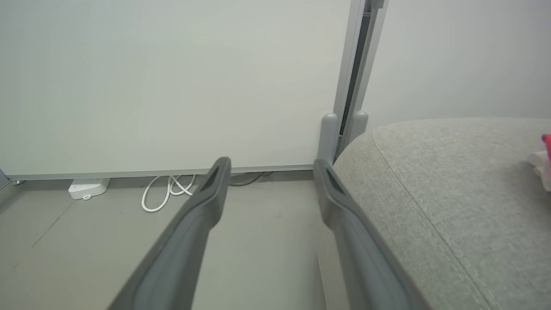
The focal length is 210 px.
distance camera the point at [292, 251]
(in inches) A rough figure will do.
19

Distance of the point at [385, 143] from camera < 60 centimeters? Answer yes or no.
yes

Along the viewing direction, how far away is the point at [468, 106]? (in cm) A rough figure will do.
55

